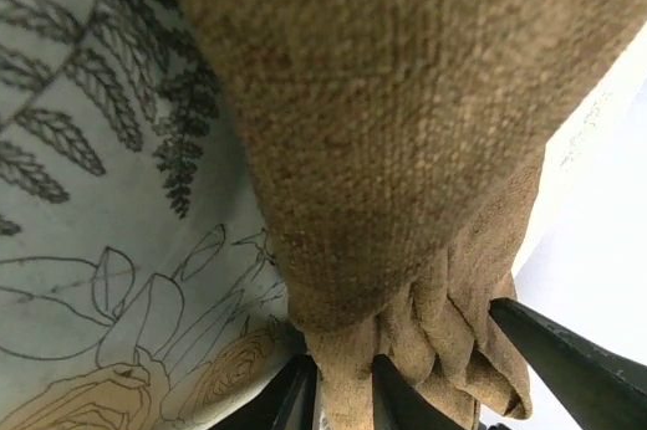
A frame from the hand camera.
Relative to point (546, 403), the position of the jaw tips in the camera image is higher.
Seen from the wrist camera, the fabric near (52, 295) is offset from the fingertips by 0.032 m to the left.
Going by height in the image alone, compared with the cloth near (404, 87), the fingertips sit lower.
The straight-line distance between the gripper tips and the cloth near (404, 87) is 0.105 m.
